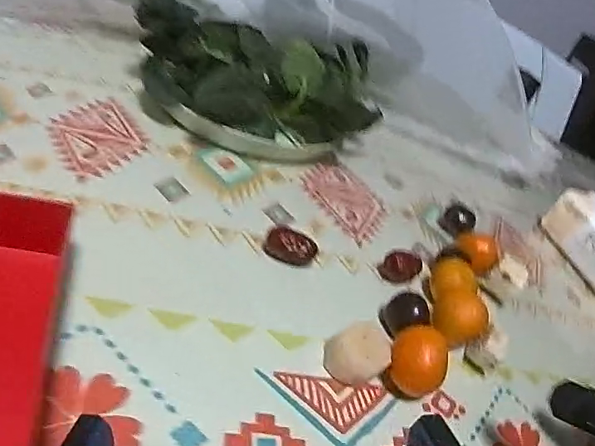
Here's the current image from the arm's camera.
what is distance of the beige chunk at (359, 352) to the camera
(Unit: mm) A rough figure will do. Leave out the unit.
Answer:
244
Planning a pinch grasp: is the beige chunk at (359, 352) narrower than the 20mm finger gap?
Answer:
No
